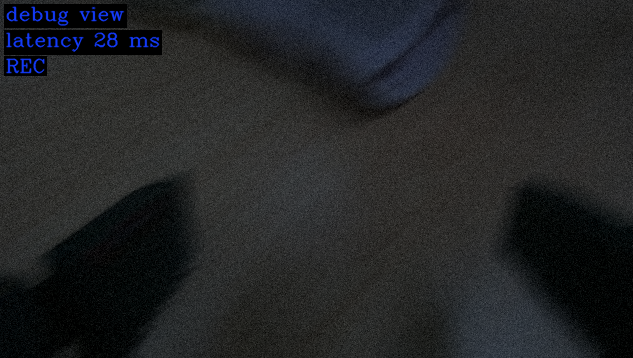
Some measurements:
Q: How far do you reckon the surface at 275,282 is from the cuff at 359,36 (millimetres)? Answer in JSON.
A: {"estimate_mm": 124}
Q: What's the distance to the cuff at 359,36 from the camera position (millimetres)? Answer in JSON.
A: {"estimate_mm": 163}
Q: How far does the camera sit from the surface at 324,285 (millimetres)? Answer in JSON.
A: {"estimate_mm": 117}
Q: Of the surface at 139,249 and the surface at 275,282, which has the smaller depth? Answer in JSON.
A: {"estimate": "surface at 139,249"}
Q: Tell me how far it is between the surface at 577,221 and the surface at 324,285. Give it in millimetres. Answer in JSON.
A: {"estimate_mm": 78}
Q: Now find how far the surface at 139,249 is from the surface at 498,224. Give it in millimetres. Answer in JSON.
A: {"estimate_mm": 131}
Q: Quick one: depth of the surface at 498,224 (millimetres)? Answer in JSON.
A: {"estimate_mm": 134}
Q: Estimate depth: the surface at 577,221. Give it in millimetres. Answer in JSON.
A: {"estimate_mm": 67}
